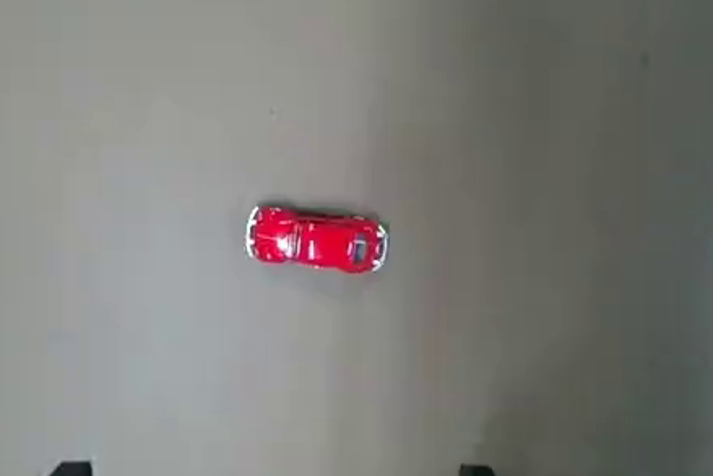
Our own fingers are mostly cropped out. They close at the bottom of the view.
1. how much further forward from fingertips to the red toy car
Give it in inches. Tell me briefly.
Estimated 14 inches.
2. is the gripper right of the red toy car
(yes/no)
no
